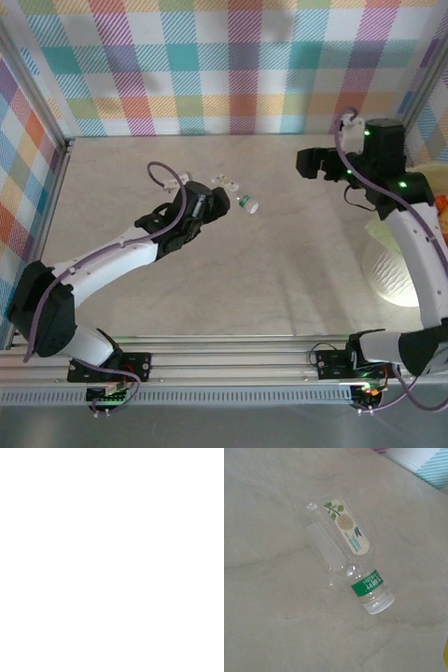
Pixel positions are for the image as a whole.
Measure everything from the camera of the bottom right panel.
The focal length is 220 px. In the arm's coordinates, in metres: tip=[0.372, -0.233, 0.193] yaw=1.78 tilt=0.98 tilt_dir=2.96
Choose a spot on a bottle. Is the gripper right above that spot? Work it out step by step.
Bottle: at (349, 564)
Where the gripper would land: (250, 656)
Error right in the picture ≈ 0.100 m
Error up in the picture ≈ 0.110 m
Picture right, in the arm's axes = (cos(yaw), sin(yaw)) = (cos(1.78), sin(1.78)) = (-0.208, 0.978)
Picture up, in the arm's axes = (-sin(yaw), cos(yaw)) = (-0.978, -0.208)
Move = error right · picture right + error up · picture up = 0.100 · (-0.208, 0.978) + 0.110 · (-0.978, -0.208) = (-0.128, 0.075) m
Target = tip + move = (0.372, -0.233) + (-0.128, 0.075) = (0.244, -0.158) m
Length of the move = √((-0.128)² + 0.075²) = 0.148 m
Lined up (within 0.02 m)? 0.148 ≥ 0.02, so no
